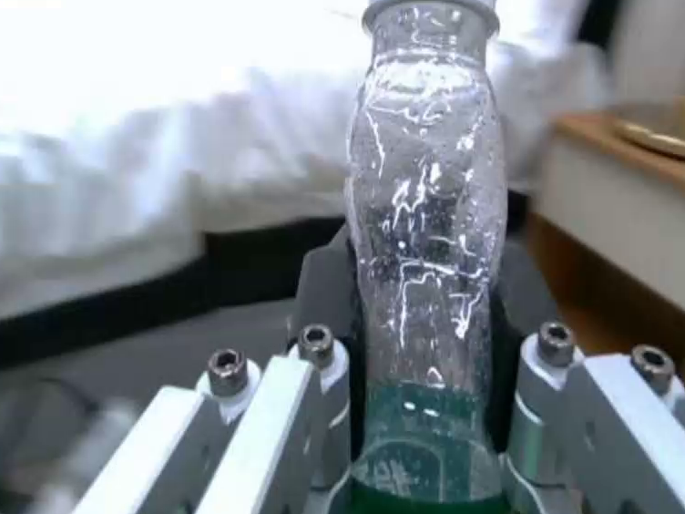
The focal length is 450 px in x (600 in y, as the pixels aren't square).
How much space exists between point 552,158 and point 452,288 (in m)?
0.97

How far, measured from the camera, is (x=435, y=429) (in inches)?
3.61

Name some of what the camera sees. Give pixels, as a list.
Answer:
- clear bottle (426, 221)

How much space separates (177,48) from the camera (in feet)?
2.18

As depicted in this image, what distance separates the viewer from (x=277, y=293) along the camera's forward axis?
846 millimetres

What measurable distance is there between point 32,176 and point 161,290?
0.23 m

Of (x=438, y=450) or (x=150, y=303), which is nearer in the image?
(x=438, y=450)

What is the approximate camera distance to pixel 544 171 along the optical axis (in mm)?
970

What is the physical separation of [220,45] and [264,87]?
84 mm

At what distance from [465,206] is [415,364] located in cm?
2.8

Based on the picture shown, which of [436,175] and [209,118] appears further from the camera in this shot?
[209,118]

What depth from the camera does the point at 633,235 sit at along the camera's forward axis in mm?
797

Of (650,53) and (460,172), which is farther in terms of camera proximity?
(650,53)

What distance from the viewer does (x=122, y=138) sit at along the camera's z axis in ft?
2.01

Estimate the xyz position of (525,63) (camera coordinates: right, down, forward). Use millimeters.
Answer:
(390, -310, 922)

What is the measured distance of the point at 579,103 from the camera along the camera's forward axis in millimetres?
1060

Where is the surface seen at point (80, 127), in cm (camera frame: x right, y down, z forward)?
(-33.9, -12.7, 59.4)

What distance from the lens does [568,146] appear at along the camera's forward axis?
2.965 ft
